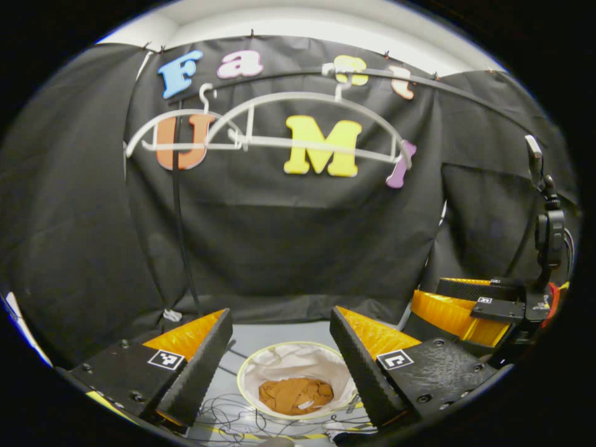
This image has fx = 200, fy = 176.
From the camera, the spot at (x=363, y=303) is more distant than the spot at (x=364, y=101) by 17 inches.
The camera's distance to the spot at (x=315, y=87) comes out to 26 inches.
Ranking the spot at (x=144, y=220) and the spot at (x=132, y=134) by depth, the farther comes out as the spot at (x=144, y=220).
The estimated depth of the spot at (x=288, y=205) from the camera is 33 inches.
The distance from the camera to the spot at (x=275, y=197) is 32 inches.
